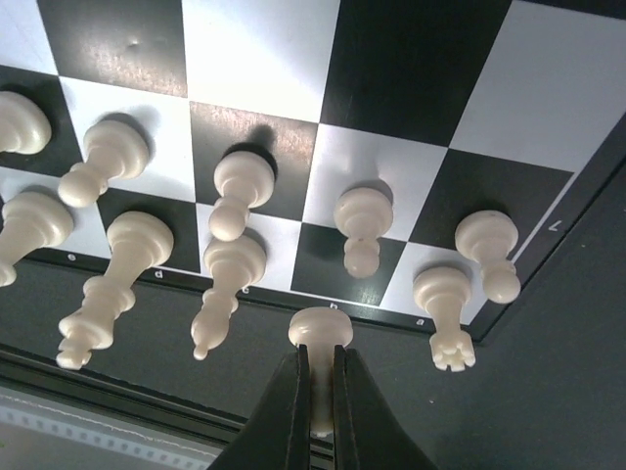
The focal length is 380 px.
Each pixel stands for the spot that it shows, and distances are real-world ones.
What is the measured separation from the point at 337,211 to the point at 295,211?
13 mm

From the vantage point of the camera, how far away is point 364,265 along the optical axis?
8.9cm

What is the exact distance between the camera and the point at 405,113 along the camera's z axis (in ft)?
0.285

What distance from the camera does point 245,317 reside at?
0.175 m

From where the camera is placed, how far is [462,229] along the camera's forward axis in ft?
0.340

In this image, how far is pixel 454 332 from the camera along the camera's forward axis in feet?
0.343

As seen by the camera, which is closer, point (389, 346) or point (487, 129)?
point (487, 129)

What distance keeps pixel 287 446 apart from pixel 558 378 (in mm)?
179

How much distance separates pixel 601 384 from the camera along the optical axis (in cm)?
17.8

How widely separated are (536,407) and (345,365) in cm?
17.8

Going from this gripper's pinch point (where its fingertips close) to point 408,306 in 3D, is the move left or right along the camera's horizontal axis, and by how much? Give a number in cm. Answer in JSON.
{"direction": "right", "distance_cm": 3.2}

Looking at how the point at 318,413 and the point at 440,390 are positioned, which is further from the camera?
the point at 440,390

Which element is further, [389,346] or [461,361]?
[389,346]

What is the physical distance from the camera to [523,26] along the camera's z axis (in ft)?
0.239

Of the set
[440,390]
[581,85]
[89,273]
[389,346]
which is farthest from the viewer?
[440,390]

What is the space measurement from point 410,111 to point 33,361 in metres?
0.265

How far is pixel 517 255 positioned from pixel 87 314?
0.387 ft

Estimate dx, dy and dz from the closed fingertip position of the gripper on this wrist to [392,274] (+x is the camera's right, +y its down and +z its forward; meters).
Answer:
(0.024, -0.021, 0.027)

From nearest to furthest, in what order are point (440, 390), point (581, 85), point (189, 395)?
1. point (581, 85)
2. point (440, 390)
3. point (189, 395)

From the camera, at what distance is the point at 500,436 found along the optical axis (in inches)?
9.01

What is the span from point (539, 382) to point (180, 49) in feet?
0.675

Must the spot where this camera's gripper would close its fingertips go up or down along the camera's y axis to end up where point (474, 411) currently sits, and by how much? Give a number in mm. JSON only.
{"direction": "down", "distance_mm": 65}

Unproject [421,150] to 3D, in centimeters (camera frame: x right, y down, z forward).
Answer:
(2.7, -2.1, 9.3)

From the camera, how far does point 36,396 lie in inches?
10.47

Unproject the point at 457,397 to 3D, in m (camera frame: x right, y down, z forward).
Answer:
(0.079, 0.086, 0.203)

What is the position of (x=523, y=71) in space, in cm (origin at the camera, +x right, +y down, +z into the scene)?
(4.4, -3.4, 7.8)

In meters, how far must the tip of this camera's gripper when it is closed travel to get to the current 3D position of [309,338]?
0.008
